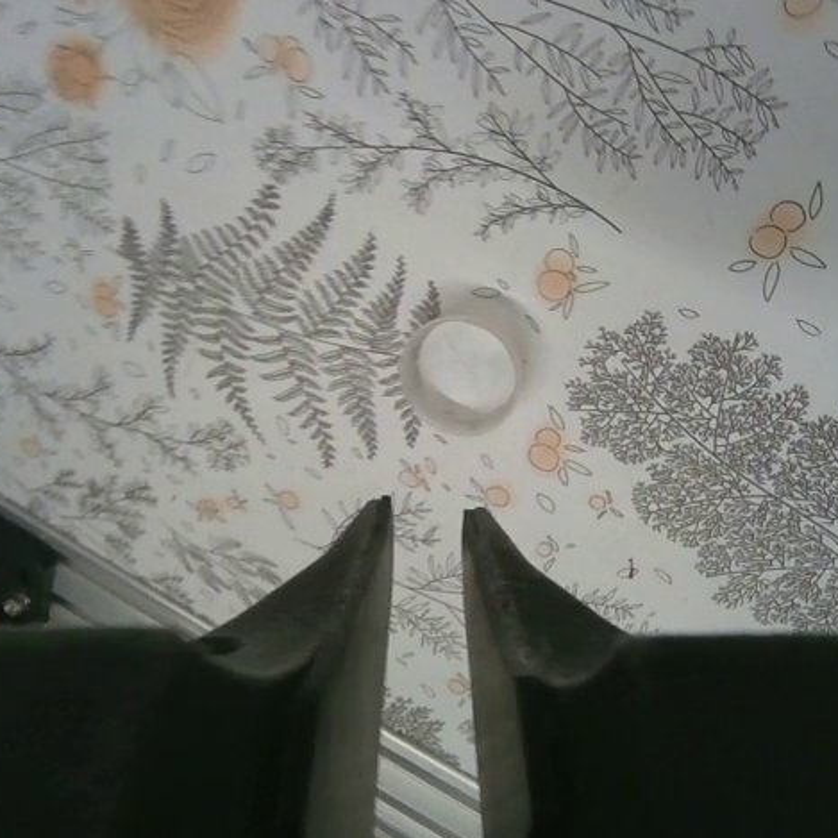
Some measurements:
Left or right of the gripper: the white bottle cap near x=467, y=367?
(A) left
(B) right
B
How far should the end effector advance along its axis to be level with the white bottle cap near x=467, y=367?
(A) 8.8 cm
(B) 1.9 cm
(C) 4.1 cm
(D) 19.1 cm
A
